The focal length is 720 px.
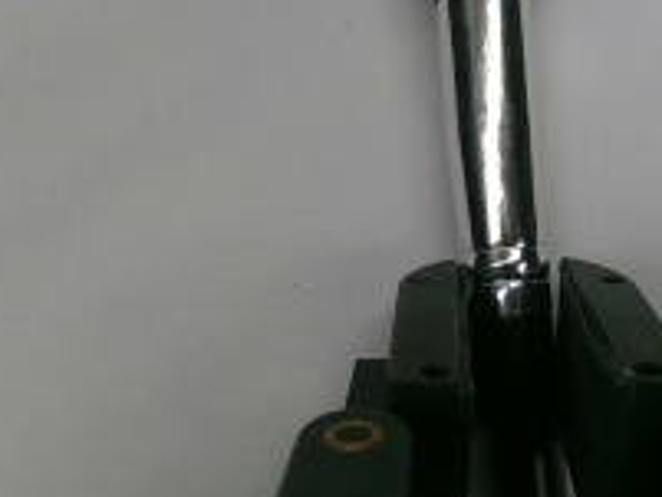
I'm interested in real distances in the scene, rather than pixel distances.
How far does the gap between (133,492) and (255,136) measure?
5.8cm

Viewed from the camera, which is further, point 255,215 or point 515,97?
point 255,215

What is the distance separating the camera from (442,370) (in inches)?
2.85

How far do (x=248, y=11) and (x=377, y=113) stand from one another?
0.084 ft

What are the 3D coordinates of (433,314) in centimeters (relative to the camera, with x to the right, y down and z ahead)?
(1.2, 0.8, 8.1)

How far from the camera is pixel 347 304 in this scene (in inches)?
4.36

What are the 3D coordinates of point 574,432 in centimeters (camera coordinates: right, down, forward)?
(2.8, 2.1, 7.9)

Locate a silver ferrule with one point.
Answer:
(492, 136)

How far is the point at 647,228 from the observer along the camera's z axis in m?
0.105

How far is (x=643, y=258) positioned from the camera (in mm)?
105

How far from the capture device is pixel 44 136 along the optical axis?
4.70 inches

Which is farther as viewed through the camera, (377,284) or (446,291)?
(377,284)

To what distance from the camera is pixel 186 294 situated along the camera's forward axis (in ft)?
0.375

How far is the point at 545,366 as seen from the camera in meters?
0.086

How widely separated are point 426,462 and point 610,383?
0.067 feet

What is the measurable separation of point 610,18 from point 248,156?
0.198 feet

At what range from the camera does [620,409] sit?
66 mm

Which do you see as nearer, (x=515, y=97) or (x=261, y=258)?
(x=515, y=97)
